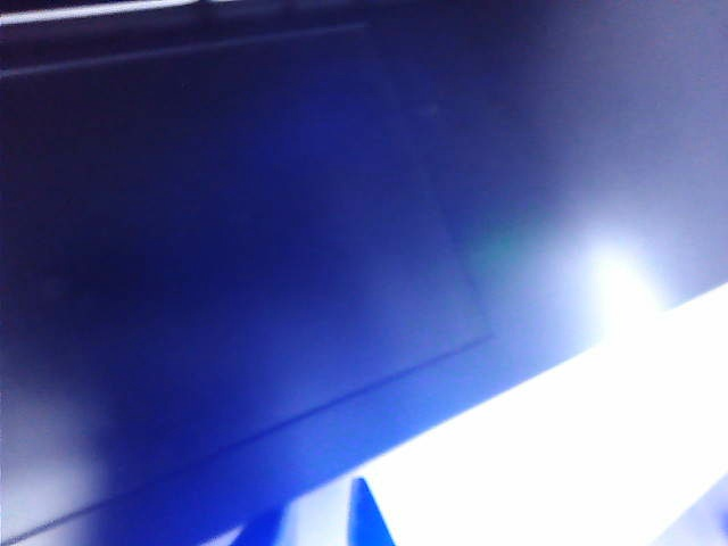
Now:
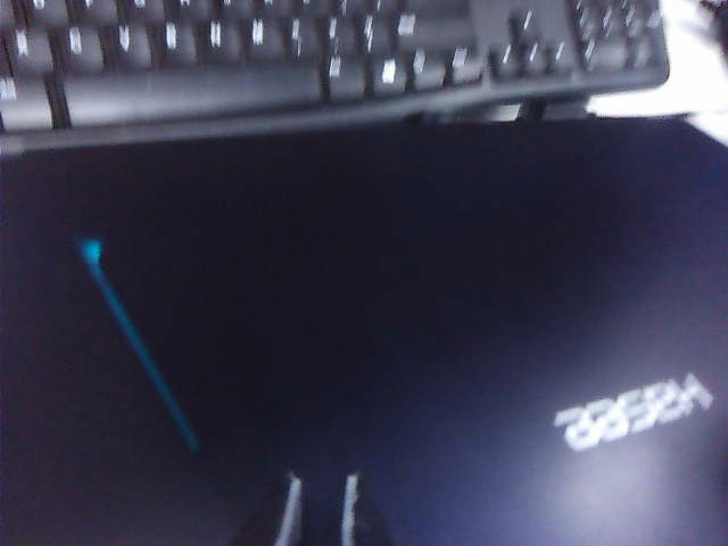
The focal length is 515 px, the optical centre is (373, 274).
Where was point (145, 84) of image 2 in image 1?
out of view
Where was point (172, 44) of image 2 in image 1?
out of view
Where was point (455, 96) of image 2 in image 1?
out of view
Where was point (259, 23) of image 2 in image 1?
out of view
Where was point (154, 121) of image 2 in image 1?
out of view
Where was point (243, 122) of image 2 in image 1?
out of view
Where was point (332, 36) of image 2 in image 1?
out of view
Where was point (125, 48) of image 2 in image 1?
out of view
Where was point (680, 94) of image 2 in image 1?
out of view
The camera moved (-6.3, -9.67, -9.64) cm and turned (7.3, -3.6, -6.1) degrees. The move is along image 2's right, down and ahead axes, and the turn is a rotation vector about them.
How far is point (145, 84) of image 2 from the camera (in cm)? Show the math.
Same point in image 1: out of view, so can't triangulate
Estimated depth ≈ 22.4 cm
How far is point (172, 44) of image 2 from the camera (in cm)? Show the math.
Same point in image 1: out of view, so can't triangulate
Estimated depth ≈ 22.9 cm
